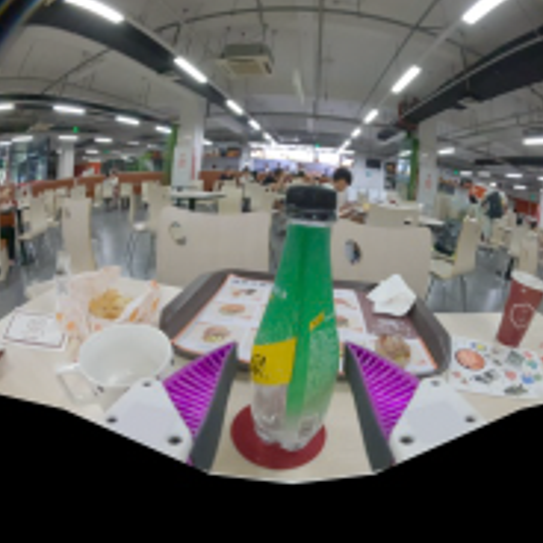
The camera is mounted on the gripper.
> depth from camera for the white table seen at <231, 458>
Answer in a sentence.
That's 178 mm.
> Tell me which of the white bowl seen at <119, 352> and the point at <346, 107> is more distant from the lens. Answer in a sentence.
The point at <346, 107> is the more distant one.
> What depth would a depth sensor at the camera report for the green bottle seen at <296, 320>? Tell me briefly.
Looks like 125 mm.
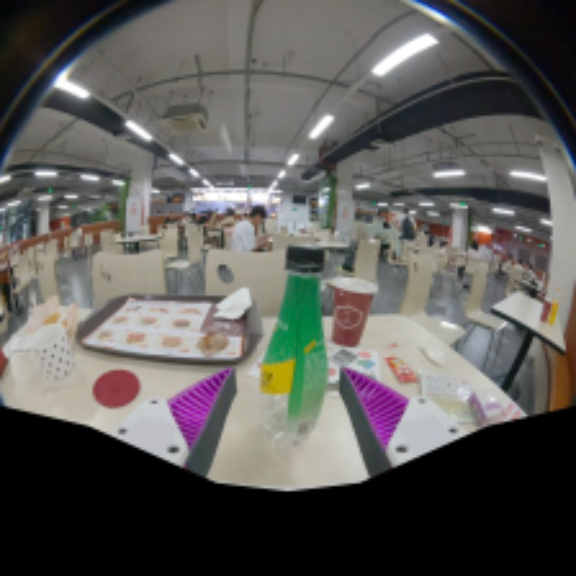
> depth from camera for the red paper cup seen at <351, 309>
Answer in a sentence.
That's 402 mm.
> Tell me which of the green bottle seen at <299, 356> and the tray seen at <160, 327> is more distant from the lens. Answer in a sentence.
The tray is the more distant one.
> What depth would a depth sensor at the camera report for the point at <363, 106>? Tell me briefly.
Looks like 2980 mm.
